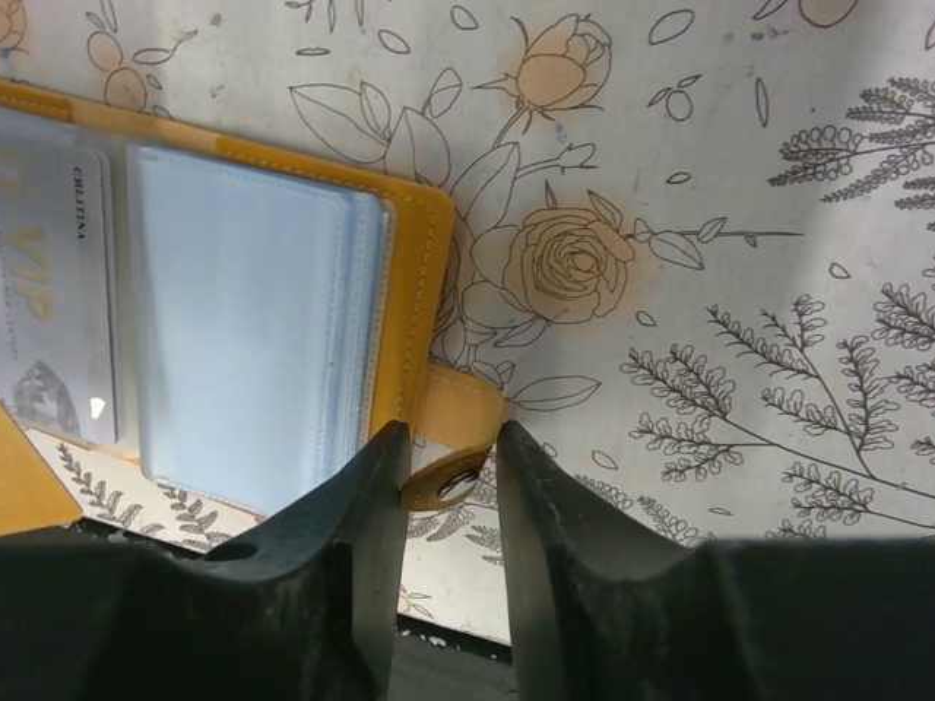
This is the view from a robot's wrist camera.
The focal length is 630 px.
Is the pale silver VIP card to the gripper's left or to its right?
For the pale silver VIP card, it's left.
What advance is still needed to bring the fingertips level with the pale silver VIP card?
About 55 millimetres.
